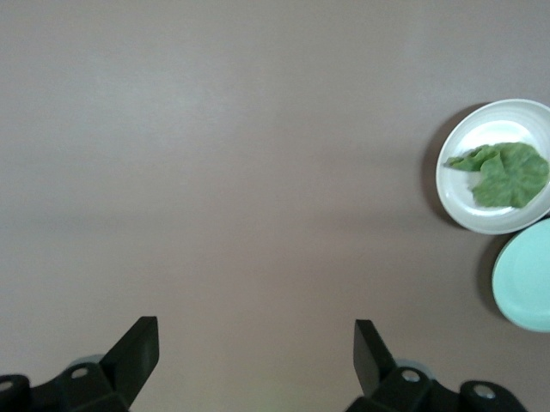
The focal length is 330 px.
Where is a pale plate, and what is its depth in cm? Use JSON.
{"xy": [522, 268], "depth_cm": 53.7}
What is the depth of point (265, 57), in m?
0.482
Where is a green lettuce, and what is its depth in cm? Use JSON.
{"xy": [514, 171], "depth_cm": 49.6}
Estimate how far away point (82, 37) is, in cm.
48.2
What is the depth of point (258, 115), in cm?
50.2
